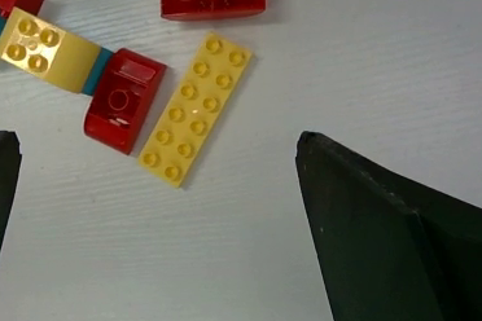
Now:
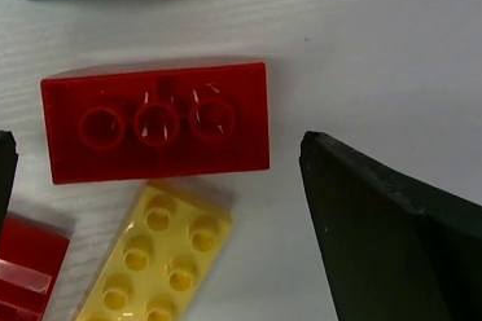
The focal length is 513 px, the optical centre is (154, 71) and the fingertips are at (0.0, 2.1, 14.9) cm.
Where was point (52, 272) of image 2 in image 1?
[155, 70]
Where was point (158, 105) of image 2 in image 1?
out of view
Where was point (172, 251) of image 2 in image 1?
[219, 67]
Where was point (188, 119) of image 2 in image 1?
out of view
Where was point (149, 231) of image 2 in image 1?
[207, 52]
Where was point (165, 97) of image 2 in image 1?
out of view
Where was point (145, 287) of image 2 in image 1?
[203, 87]
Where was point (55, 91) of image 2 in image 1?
out of view
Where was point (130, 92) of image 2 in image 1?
out of view
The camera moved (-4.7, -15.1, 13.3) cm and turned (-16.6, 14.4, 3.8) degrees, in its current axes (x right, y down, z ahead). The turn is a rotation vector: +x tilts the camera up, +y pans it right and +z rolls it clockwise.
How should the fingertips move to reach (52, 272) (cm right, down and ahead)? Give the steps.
Match in image 1: (155, 70)
Lens distortion: small
With the camera's turn undone = (155, 70) rotated by (16.6, -14.4, -3.8) degrees = (14, -82)
Disparity in y = -82 - 272 = -354 px
Pixels from centre = -82 - 71 = -153 px
Depth = (focal length * move down - pixels from centre * move ahead) / disparity = (513 * (-15.1) - (-153) * 13.3) / (-354) = (-7746.3 - (-2034.9)) / (-354) = -5711.4 / (-354) = 16.1 cm
Right of the camera = (x - centre x) * depth / focal length = (52 - 154) * 16.1 / 513 = -3.2 cm
Down from the camera = (y - centre y) * depth / focal length = (272 - 71) * 16.1 / 513 = 6.3 cm
From the fingertips = (right, down, depth) - fingertips = (-3.2, 6.3, 16.1) - (0.0, 2.1, 14.9) = (-3.2, 4.2, 1.2) cm
Between the fingers? no
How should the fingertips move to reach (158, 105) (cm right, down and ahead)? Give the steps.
Match in image 1: out of view, so can't triangulate
Estimated depth ~ 14.4 cm
Right of the camera = (x - centre x) * depth / focal length = (158 - 154) * 14.4 / 513 = 0.1 cm
Down from the camera = (y - centre y) * depth / focal length = (105 - 71) * 14.4 / 513 = 1.0 cm
From the fingertips = (right, down, depth) - fingertips = (0.1, 1.0, 14.4) - (0.0, 2.1, 14.9) = (0.1, -1.1, -0.5) cm
Between the fingers? maybe
